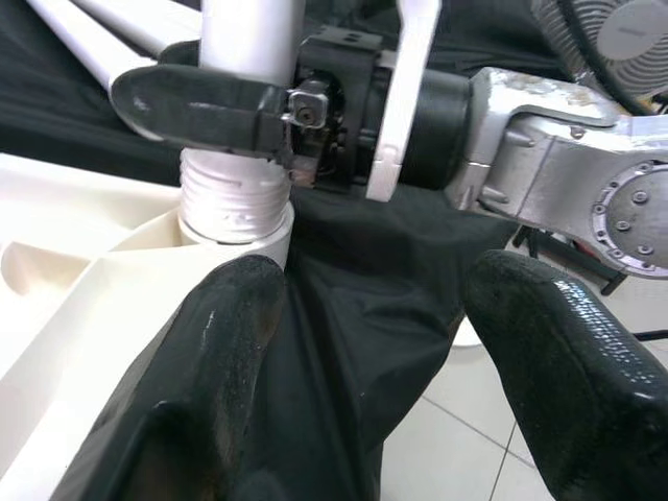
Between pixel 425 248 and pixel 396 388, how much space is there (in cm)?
8.6

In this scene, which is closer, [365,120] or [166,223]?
[365,120]

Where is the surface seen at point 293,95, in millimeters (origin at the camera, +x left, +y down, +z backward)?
(13, -43, -120)

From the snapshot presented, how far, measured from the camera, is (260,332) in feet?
0.27

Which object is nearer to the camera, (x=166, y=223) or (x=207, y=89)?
(x=207, y=89)

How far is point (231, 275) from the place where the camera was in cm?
8.1

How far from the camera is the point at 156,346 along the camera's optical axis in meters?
0.06

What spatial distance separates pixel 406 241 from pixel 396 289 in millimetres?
34

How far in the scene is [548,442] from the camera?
0.07m

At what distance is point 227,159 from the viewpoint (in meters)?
0.15

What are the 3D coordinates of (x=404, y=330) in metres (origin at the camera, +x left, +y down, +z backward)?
(-0.033, 0.041, -0.217)

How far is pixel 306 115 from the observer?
123 millimetres

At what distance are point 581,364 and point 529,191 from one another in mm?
96

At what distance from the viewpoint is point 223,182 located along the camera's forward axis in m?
0.15

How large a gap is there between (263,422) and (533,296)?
119 millimetres

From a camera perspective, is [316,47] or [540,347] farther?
[316,47]

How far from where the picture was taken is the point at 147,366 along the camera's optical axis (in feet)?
0.20

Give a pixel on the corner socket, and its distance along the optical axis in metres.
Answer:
[273,245], 0.184 metres
